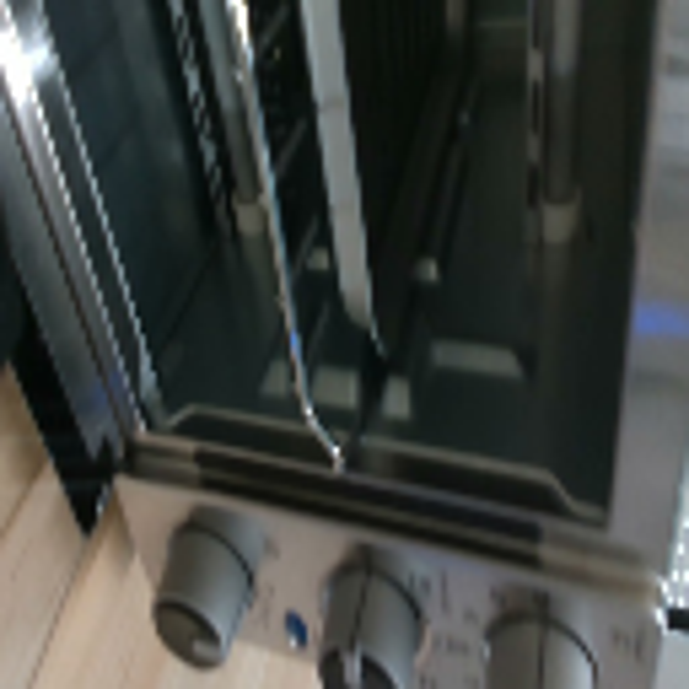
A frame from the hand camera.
Can the camera see the oven right now? yes
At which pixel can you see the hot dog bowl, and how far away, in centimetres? I can't find the hot dog bowl in this picture.
Check whether the distance from the camera to the point at 126,169 exceeds 10 centimeters. yes
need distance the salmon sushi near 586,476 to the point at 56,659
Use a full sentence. I don't see the salmon sushi anywhere in the frame.
